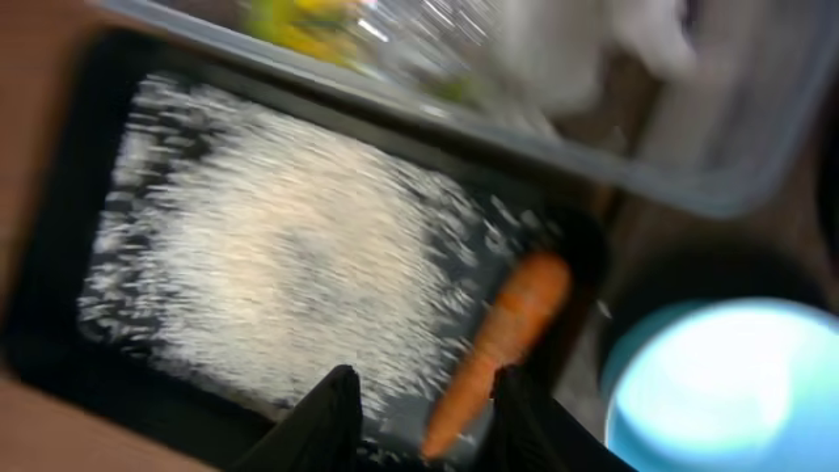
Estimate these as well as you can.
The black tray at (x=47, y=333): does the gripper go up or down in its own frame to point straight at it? Down
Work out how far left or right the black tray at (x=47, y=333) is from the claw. Left: 21.4 cm
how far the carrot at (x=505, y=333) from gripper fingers ~12.1 cm
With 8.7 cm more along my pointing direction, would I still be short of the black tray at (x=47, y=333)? Yep
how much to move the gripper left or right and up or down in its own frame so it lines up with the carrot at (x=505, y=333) Right: 4.1 cm and down: 6.2 cm
